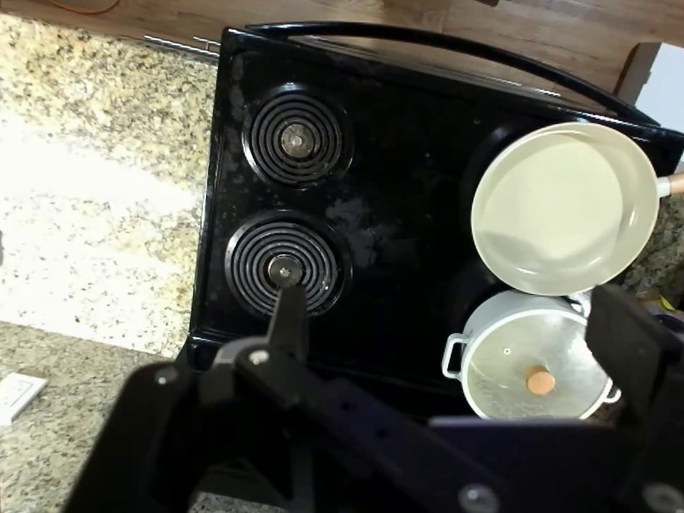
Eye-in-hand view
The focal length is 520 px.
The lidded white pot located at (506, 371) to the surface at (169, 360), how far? 65.6 centimetres.
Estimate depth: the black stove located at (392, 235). 87.6 centimetres.
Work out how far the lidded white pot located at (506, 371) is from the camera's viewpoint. 82.1 centimetres.
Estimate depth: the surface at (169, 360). 106.3 centimetres.
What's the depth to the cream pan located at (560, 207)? 85.5 centimetres.
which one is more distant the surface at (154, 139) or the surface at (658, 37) The surface at (658, 37).
